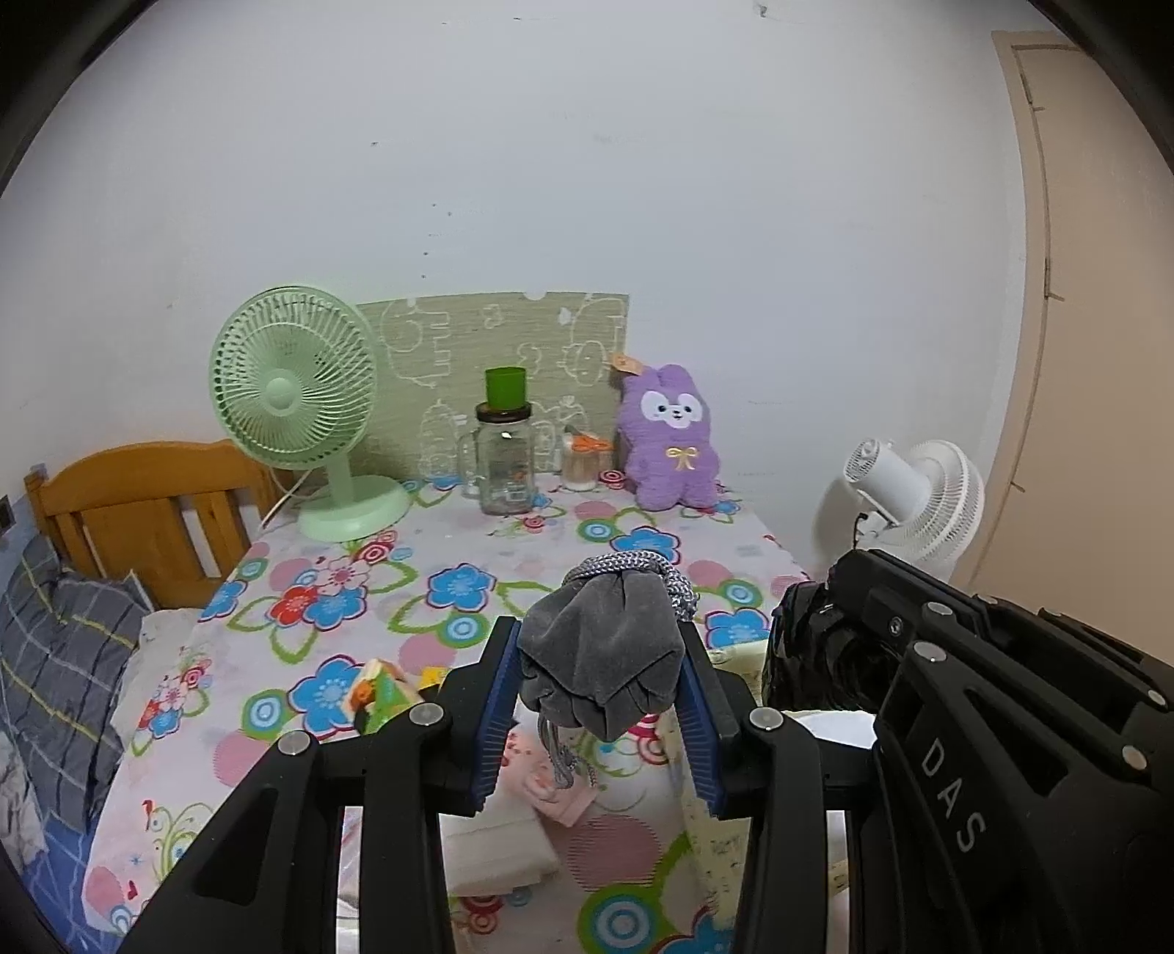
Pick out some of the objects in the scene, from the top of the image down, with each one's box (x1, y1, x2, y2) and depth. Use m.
green fan: [210, 286, 409, 542]; 0.368 m
purple plush toy: [618, 365, 720, 511]; 0.600 m
small glass bottle: [458, 368, 536, 515]; 0.546 m
small glass bottle: [561, 427, 611, 492]; 0.619 m
white fan: [843, 439, 985, 572]; 0.628 m
colorful snack package: [340, 658, 422, 735]; 0.274 m

